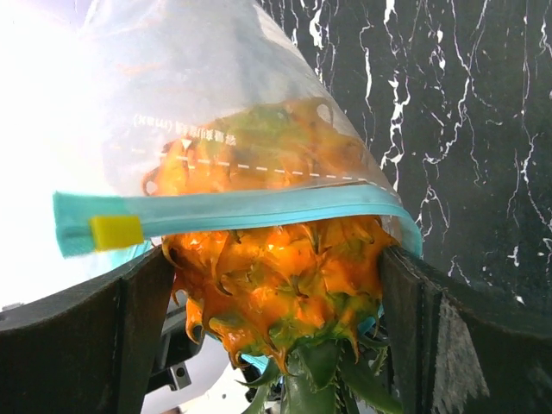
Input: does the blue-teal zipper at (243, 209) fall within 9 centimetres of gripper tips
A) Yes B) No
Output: A)
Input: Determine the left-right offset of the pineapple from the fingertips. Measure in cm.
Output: Right: 0.1 centimetres
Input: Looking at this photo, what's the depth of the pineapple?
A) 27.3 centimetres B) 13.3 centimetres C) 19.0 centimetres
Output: B)
